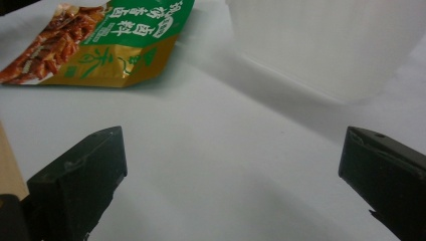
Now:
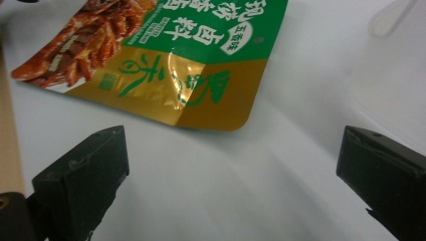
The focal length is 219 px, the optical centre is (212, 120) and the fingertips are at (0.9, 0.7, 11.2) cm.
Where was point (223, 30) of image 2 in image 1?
[154, 25]
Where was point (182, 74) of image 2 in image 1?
[125, 56]
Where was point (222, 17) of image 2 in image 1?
[154, 17]
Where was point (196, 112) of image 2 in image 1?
[135, 76]
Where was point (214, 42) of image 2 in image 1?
[148, 33]
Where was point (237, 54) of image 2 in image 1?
[162, 36]
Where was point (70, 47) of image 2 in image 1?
[38, 54]
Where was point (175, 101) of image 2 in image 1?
[121, 73]
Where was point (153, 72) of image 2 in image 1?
[104, 58]
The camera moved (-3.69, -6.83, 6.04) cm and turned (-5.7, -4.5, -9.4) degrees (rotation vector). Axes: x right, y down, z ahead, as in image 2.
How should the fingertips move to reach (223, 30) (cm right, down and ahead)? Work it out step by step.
In image 1: (154, 25)
Lens distortion: small
Corrected for the turn = (154, 25) rotated by (5.7, 4.5, 9.4) degrees = (188, -8)
Parallax in y = -8 - 30 = -38 px
Pixels from centre = -8 - 120 = -128 px
Depth = (focal length * move down - pixels from centre * move ahead) / parallax = (219 * (-6.83) - (-128) * 6.04) / (-38) = (-1495.77 - (-773.12)) / (-38) = -722.65 / (-38) = 19.0 cm
Right of the camera = (x - centre x) * depth / focal length = (223 - 212) * 19.0 / 219 = 1.0 cm
Down from the camera = (y - centre y) * depth / focal length = (30 - 120) * 19.0 / 219 = -7.8 cm
From the fingertips = (right, down, depth) - fingertips = (1.0, -7.8, 19.0) - (0.9, 0.7, 11.2) = (0.1, -8.5, 7.8) cm
Is that point where the fingertips would close? no
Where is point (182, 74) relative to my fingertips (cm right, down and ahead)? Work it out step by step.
In image 1: (125, 56)
Lens distortion: small
Corrected for the turn = (125, 56) rotated by (5.7, 4.5, 9.4) degrees = (155, 21)
Parallax in y = 21 - 74 = -53 px
Pixels from centre = 21 - 120 = -99 px
Depth = (focal length * move down - pixels from centre * move ahead) / parallax = (219 * (-6.83) - (-99) * 6.04) / (-53) = (-1495.77 - (-597.96)) / (-53) = -897.81 / (-53) = 16.9 cm
Right of the camera = (x - centre x) * depth / focal length = (182 - 212) * 16.9 / 219 = -2.3 cm
Down from the camera = (y - centre y) * depth / focal length = (74 - 120) * 16.9 / 219 = -3.5 cm
From the fingertips = (right, down, depth) - fingertips = (-2.3, -3.5, 16.9) - (0.9, 0.7, 11.2) = (-3.2, -4.2, 5.7) cm
Is that point where the fingertips would close? no
